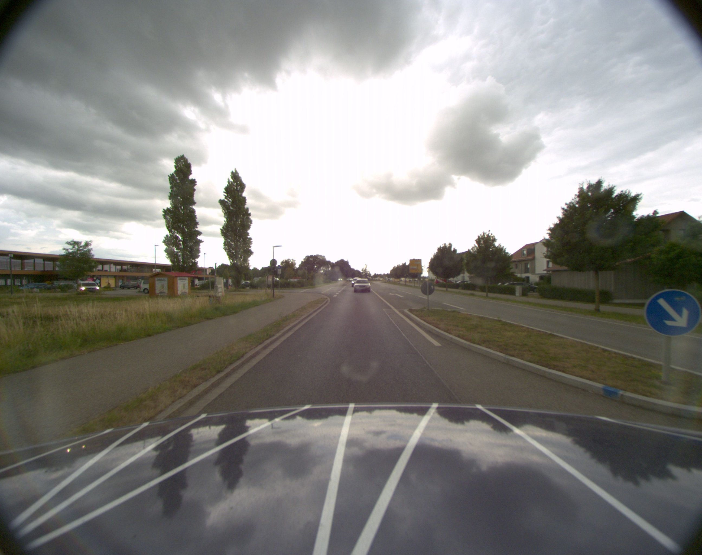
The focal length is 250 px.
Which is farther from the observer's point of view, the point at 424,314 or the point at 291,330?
the point at 424,314

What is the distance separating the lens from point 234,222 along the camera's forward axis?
97.3 feet

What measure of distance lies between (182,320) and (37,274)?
81.3m

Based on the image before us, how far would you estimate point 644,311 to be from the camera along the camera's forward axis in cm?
1546

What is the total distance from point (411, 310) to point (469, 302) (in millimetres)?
7164

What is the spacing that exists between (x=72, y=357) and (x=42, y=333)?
4.04 feet

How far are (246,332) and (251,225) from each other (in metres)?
27.1

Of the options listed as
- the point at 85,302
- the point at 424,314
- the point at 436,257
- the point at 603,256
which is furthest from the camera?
the point at 436,257

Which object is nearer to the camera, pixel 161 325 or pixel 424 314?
pixel 161 325

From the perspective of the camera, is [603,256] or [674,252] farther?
[674,252]

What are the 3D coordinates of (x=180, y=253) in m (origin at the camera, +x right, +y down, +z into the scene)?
(-21.18, -3.34, 30.45)

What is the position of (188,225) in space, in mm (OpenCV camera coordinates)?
(-20598, -6923, 31026)

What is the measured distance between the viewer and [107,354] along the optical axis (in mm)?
5769

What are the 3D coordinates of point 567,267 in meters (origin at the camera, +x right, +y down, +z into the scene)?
(11.74, -0.72, 13.45)

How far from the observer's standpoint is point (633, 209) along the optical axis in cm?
1276

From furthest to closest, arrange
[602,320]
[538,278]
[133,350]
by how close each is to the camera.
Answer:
[538,278] → [602,320] → [133,350]

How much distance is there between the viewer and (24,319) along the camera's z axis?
1251 centimetres

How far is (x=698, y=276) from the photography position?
17.4 m

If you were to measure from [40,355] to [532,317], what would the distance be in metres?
15.1

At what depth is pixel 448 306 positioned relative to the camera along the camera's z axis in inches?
562

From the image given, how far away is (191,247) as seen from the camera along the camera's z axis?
3136 centimetres

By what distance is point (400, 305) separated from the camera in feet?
47.3

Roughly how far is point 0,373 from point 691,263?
30660mm
